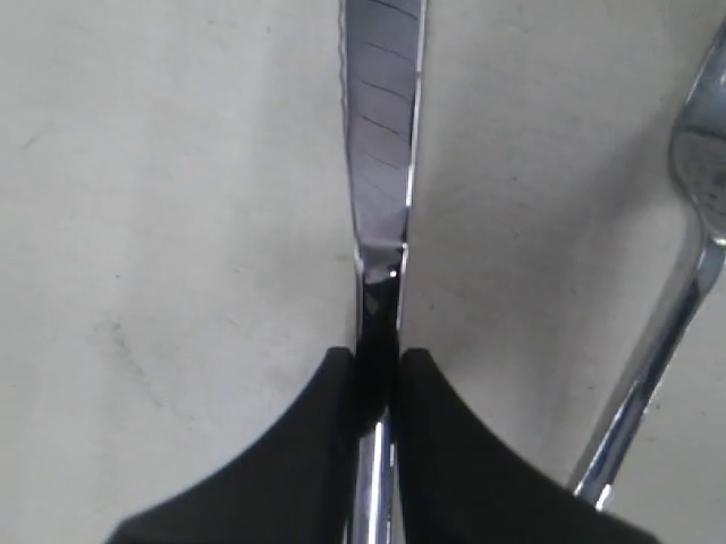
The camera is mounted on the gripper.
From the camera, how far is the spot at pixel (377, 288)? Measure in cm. Maybe 12.4 centimeters.
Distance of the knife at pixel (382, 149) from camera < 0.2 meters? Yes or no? Yes
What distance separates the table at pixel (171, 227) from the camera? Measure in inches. About 5.0 inches from the camera.
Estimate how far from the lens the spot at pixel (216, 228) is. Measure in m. The spot at pixel (216, 228) sits about 0.126 meters away.
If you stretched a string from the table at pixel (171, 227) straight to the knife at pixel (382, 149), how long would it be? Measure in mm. 51 millimeters or so.
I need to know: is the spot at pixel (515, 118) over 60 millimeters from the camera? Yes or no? Yes
